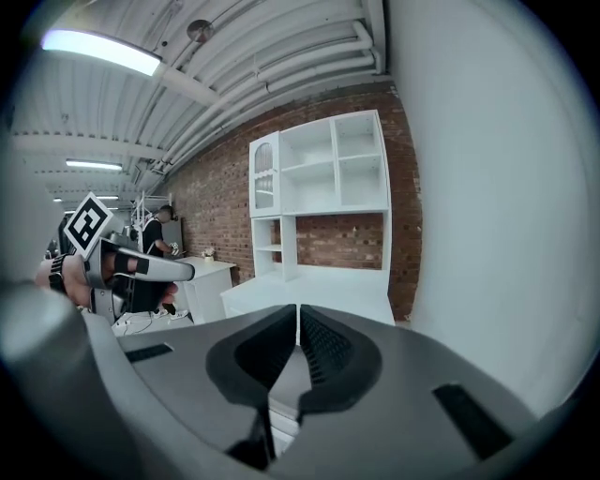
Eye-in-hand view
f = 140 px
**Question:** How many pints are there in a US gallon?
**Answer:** Eight pints

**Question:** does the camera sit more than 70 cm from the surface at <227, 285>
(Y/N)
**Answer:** Y

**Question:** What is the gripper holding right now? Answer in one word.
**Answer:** Nothing

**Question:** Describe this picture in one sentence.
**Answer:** A wide-angle view over a dark gripper shows a white shelving unit against a brick wall, with a person standing in the background on the left.

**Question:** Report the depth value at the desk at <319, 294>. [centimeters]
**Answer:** 82.0

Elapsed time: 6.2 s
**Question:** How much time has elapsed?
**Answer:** The elapsed time is 6.2 seconds.

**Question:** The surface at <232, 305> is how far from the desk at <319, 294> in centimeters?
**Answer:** 54.9

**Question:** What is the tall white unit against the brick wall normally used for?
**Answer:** It is normally used for storing and displaying things on its shelves.

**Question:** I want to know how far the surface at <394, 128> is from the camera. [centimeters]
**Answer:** 86.8

